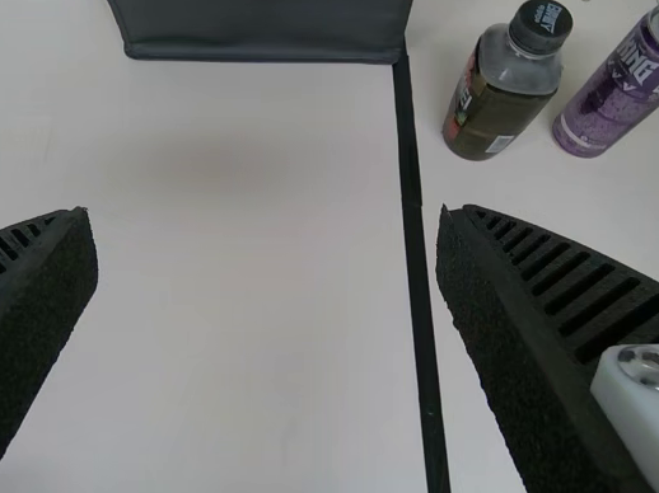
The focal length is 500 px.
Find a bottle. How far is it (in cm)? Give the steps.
Position in the image: (512, 75)
Edges: (470, 60), (548, 99)
Apparent size = sqrt((548 - 470)^2 + (99 - 60)^2) = 87 px
True size ≈ 6.9 cm
Distance from the camera = focal length * true size / apparent size = 500 * 6.9 / 87 = 39.7 cm
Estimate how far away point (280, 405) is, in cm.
39.7
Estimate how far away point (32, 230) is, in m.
0.10
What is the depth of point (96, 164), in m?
0.49
